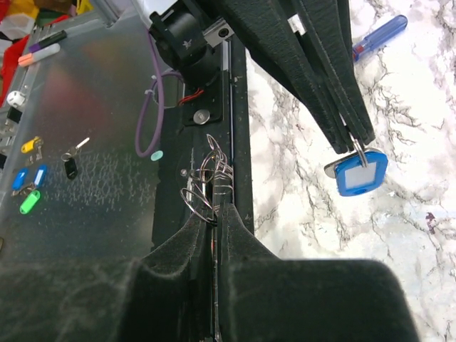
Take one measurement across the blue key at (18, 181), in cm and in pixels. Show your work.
True size ≈ 4.9 cm
Edge pixels: (14, 190), (26, 168)
Apparent size = √((26 - 14)² + (190 - 168)²) = 25 px
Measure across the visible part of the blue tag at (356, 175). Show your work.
True size ≈ 2.1 cm
Edge pixels: (337, 182), (387, 164)
Apparent size = √((387 - 337)² + (182 - 164)²) = 53 px
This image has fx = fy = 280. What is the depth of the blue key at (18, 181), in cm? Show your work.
Depth = focal length · true size / apparent size = 280 · 4.9 / 25 = 54.9 cm
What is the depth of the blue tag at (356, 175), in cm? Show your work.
Depth = focal length · true size / apparent size = 280 · 2.1 / 53 = 11.1 cm
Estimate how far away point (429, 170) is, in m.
0.337
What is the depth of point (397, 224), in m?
0.326
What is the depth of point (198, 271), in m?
0.064
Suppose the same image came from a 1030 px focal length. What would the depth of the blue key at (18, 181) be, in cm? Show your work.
Depth = focal length · true size / apparent size = 1030 · 4.9 / 25 = 201.9 cm
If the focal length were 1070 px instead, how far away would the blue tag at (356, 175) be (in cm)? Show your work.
Depth = focal length · true size / apparent size = 1070 · 2.1 / 53 = 42.4 cm
